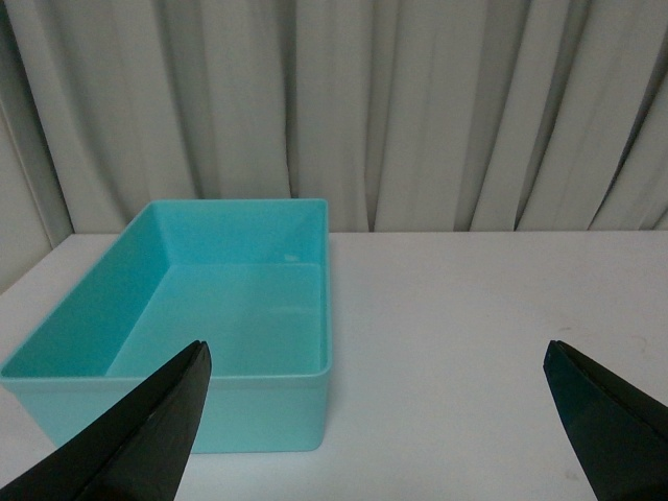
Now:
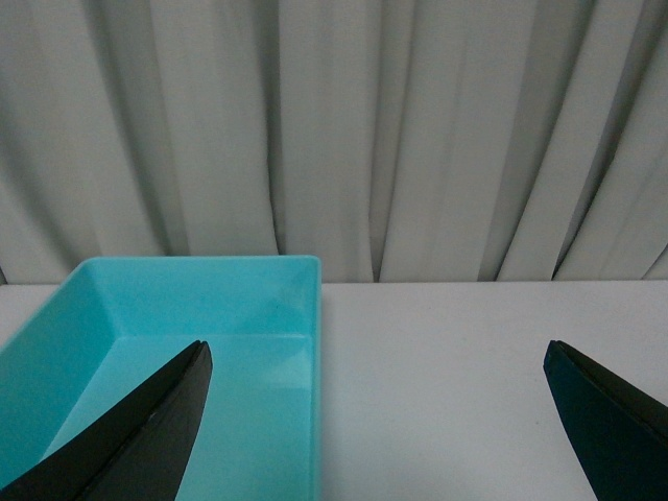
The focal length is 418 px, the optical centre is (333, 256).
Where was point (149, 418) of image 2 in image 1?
on the gripper
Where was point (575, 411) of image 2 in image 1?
on the gripper
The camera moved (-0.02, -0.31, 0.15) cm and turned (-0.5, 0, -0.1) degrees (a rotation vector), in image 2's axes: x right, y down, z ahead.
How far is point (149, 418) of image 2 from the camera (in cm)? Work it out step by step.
In image 1: it moves with the camera, so can't triangulate
Depth ≈ 7.3 cm
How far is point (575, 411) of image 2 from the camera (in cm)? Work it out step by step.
In image 1: it moves with the camera, so can't triangulate
Depth ≈ 9.0 cm
